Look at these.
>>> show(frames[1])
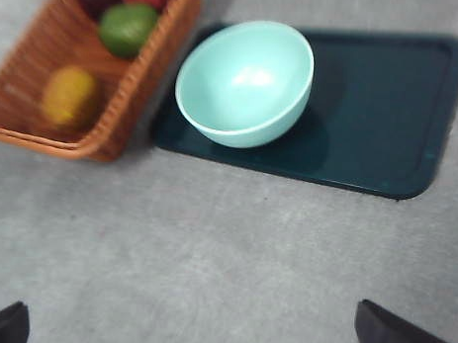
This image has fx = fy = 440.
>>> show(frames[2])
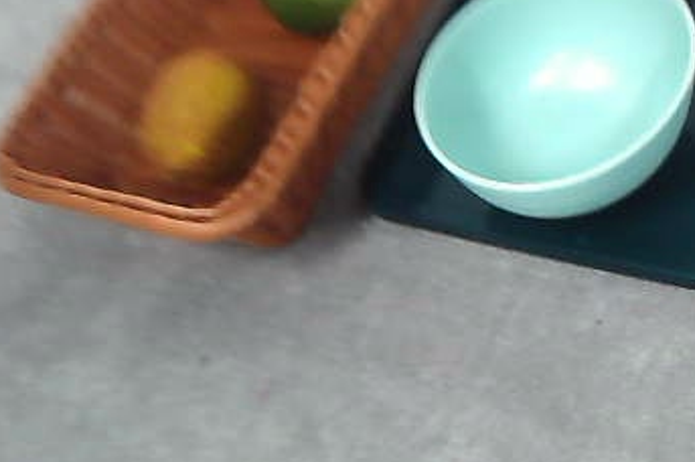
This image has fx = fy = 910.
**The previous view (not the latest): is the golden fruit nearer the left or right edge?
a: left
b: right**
a

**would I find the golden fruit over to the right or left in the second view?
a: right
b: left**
b

